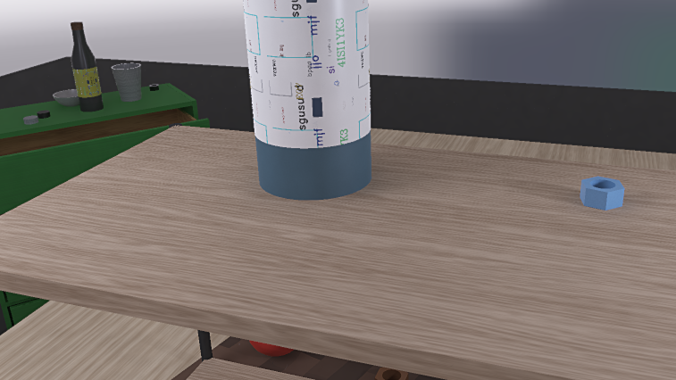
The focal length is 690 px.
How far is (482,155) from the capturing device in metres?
0.575

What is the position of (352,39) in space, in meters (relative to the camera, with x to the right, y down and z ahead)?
(0.010, -0.102, 0.471)

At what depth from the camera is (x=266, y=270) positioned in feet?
1.345

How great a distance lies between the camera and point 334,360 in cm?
79.8

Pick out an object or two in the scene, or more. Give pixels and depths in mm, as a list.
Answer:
- nut (602, 193): 464 mm

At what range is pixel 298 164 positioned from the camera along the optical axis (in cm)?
49.3

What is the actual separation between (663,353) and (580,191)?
19.5cm

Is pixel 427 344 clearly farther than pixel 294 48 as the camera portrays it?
No

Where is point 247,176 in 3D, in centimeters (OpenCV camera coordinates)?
(-7.2, -1.1, 55.2)

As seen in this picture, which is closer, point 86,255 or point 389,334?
point 389,334

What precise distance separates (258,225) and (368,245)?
8.1 cm

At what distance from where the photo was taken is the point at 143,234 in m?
0.462

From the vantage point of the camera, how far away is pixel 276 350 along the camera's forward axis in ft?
2.576

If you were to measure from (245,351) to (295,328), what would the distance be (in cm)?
49.0

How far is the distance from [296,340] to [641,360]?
0.167 meters

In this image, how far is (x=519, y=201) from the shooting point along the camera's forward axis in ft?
1.599

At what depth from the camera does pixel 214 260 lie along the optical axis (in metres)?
0.425
